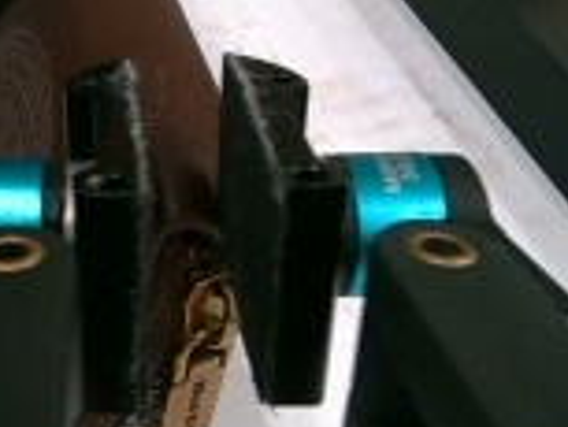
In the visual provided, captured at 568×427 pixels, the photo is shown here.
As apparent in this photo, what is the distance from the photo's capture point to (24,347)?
61 mm

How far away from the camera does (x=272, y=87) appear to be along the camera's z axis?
0.104 m

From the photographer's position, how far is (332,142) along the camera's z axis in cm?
25.4

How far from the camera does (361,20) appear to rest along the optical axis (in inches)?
11.89

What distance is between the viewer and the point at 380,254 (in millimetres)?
80

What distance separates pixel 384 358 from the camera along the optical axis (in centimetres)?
8.1

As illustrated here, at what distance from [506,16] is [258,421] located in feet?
0.529

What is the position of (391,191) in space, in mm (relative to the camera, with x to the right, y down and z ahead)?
(11, -3, 92)

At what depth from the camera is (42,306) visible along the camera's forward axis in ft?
0.213

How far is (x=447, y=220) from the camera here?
0.086m

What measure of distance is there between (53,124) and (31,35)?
29 millimetres

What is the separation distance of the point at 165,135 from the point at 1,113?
4.2 centimetres

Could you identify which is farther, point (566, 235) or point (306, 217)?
point (566, 235)

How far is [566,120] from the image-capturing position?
26.4 cm

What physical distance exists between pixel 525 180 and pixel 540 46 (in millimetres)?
41

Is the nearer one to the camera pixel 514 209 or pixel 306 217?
pixel 306 217

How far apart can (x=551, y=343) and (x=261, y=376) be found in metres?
0.036

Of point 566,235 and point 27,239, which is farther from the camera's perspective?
point 566,235

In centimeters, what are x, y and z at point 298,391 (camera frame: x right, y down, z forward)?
(0.1, 2.0, 9.5)

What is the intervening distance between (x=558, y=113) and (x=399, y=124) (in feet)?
0.152

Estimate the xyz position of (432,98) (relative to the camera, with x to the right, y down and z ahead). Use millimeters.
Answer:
(48, -39, 283)
